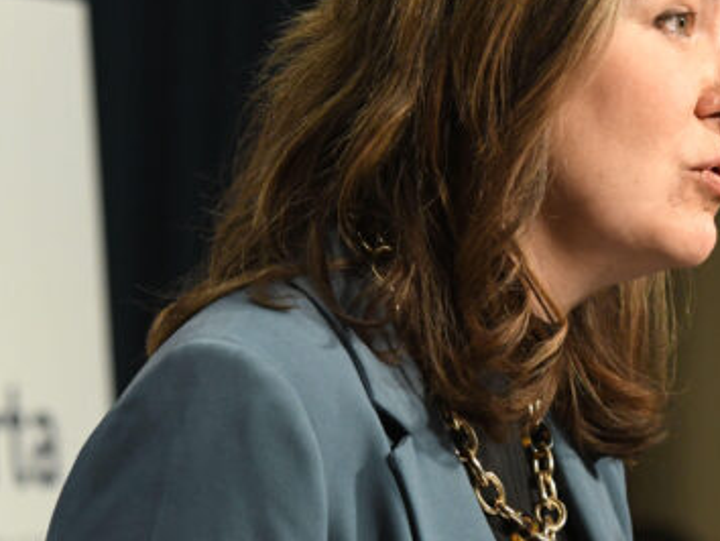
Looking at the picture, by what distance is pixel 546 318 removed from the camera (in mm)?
3233

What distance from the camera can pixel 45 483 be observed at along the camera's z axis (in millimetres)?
6029

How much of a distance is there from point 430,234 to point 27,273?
292 centimetres

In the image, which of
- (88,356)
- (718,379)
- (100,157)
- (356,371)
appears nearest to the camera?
(356,371)

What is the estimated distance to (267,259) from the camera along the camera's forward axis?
127 inches

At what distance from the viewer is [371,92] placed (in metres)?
3.23

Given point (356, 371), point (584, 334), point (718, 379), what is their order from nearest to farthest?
point (356, 371) < point (584, 334) < point (718, 379)

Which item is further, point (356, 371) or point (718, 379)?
point (718, 379)

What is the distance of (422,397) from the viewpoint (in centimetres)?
314

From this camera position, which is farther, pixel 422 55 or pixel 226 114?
pixel 226 114

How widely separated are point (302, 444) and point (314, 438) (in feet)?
0.07

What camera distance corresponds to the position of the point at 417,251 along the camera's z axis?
3.16 m

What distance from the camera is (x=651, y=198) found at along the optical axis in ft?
10.7

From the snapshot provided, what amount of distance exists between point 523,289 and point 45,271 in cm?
296

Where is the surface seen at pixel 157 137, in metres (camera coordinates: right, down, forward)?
(-0.39, -0.25, 9.11)

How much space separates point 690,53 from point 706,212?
119 millimetres

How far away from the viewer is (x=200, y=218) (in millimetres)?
9126

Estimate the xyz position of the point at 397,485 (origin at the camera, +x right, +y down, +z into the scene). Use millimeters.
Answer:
(24, 134, 2989)

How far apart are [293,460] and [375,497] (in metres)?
0.15

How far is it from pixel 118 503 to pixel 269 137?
0.57m

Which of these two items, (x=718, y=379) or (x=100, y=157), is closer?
(x=100, y=157)

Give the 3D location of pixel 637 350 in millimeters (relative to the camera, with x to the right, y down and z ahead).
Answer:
(222, 64, 3824)

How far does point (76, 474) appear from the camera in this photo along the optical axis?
2.92 m
